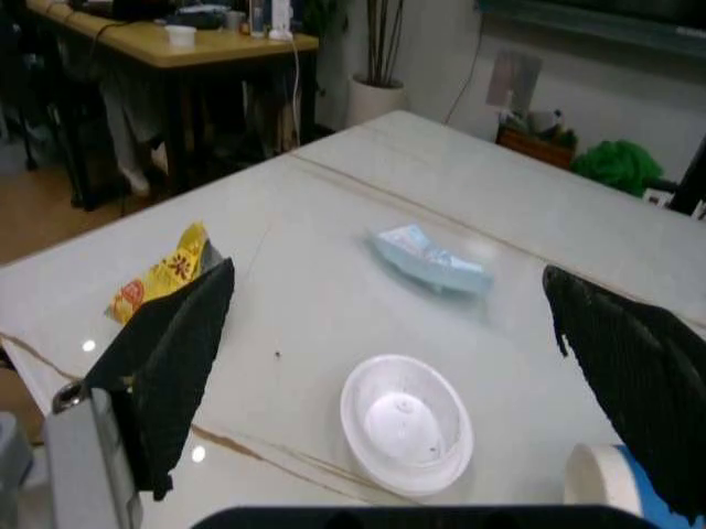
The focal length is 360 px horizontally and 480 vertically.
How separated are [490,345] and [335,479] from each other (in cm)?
18.1

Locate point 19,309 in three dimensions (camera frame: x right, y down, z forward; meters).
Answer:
(-0.285, 0.029, 0.299)

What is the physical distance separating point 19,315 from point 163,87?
99.4 cm

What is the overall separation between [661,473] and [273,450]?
212mm

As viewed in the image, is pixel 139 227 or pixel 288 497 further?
pixel 139 227

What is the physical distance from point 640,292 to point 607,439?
221 mm

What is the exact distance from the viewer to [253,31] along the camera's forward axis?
145.1cm

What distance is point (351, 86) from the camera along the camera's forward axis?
7.368 ft

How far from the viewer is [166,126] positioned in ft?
3.872

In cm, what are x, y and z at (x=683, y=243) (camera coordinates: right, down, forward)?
(50.4, -2.3, 53.6)

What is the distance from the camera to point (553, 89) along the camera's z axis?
2.014 m

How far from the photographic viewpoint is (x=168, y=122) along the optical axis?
1.166 m

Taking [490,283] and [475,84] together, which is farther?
[475,84]

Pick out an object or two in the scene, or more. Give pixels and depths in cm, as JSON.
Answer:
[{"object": "white round lid", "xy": [406, 422], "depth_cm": 26.3}]

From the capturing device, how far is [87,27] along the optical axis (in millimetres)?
1300

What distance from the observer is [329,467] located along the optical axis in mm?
237

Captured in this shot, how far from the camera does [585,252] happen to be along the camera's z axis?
0.478 m

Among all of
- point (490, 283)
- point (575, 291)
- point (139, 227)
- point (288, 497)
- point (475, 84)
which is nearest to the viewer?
point (575, 291)
